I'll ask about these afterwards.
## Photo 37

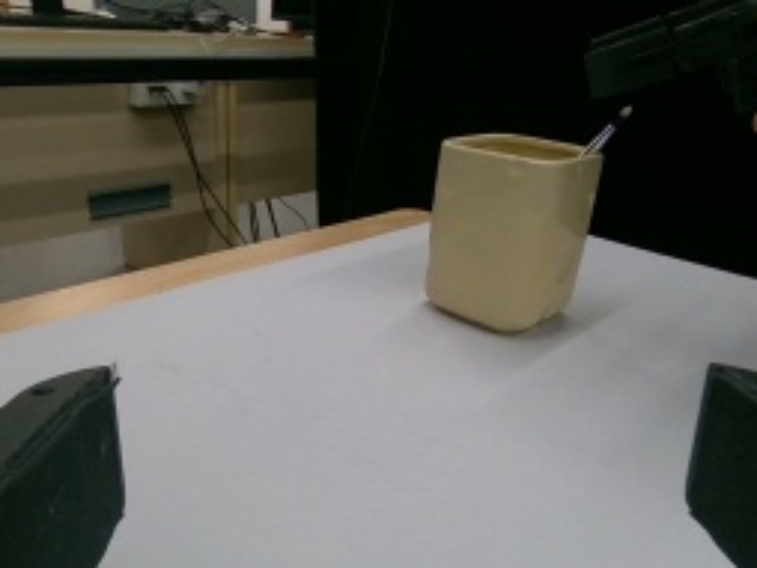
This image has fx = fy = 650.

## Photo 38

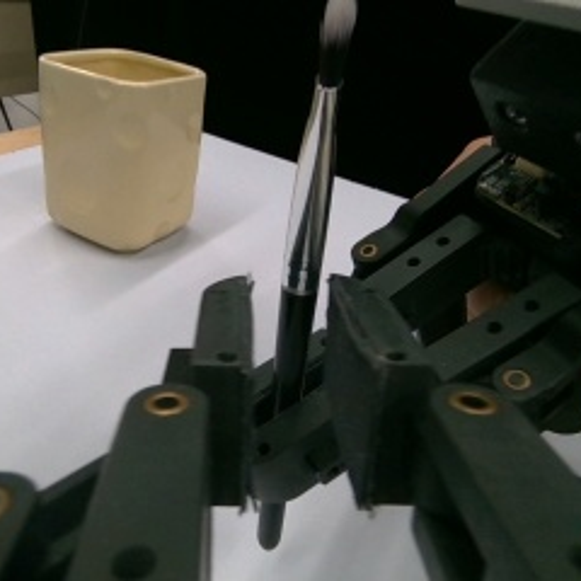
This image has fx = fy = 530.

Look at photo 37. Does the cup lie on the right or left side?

right

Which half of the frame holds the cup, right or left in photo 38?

left

